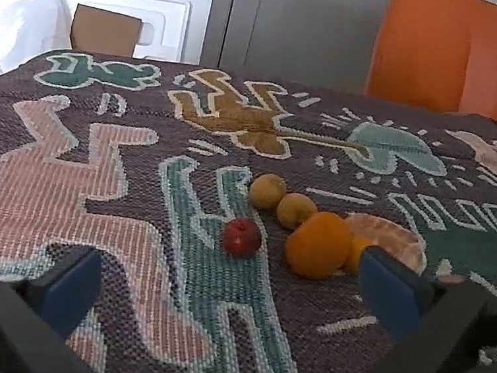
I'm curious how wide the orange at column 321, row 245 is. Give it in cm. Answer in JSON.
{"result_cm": 4.4}
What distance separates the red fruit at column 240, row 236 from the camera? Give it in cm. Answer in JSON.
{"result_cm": 29.7}
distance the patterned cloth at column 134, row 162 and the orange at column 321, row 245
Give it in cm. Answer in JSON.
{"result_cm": 16.2}
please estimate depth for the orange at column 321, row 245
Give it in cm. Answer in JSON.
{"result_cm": 28.9}
